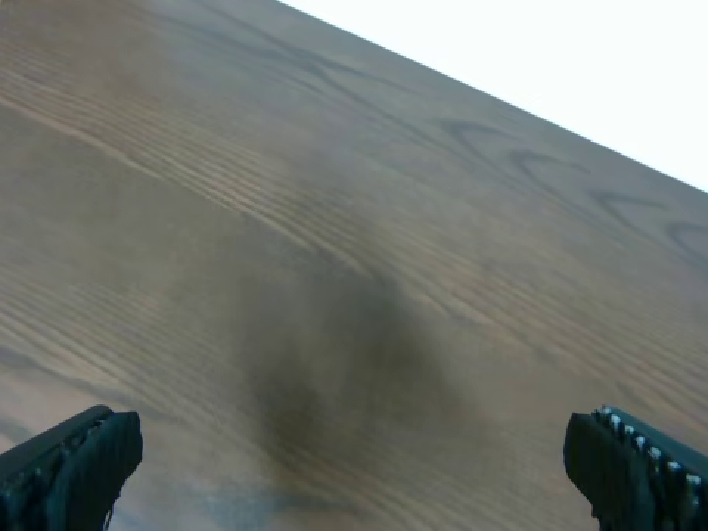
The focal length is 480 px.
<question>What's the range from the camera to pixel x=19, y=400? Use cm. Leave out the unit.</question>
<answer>32.7</answer>
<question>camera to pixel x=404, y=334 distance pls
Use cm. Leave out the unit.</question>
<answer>41.6</answer>
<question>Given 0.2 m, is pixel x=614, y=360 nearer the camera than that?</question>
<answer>No</answer>
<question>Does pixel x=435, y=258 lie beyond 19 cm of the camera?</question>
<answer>Yes</answer>
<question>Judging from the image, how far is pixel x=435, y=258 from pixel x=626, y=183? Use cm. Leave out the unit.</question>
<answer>30.6</answer>
